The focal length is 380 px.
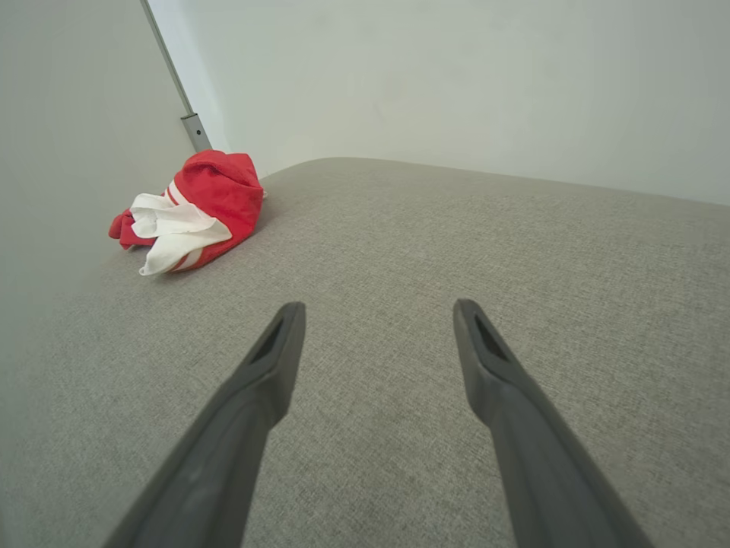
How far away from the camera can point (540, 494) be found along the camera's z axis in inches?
2.23

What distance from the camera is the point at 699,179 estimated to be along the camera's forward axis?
0.383 metres

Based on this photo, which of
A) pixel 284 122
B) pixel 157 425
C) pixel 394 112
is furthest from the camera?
pixel 284 122

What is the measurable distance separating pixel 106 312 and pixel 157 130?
78.3 cm

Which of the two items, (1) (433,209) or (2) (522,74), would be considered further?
(2) (522,74)

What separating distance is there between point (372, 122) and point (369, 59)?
9.5cm

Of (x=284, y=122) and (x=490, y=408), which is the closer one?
(x=490, y=408)

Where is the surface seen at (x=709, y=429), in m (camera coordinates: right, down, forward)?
(0.129, 0.058, 0.121)

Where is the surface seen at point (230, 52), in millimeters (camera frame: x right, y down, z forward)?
(-296, -486, 869)

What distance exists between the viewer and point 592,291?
195 mm

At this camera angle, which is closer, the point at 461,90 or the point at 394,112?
the point at 461,90

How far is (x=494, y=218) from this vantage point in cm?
28.5

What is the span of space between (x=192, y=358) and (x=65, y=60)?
35.33 inches

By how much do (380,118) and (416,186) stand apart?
34.6 centimetres

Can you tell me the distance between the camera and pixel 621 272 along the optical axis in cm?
20.3

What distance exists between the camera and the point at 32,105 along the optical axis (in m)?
0.774

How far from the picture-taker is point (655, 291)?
0.184 m

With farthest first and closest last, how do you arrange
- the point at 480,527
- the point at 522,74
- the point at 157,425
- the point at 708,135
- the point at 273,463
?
the point at 522,74
the point at 708,135
the point at 157,425
the point at 273,463
the point at 480,527

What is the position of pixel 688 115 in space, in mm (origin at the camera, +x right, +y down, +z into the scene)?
(341, -169, 367)

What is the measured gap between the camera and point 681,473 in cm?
11.2

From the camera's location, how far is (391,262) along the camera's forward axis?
0.847 ft

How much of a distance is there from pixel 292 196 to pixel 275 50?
507mm

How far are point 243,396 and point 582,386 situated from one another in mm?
142
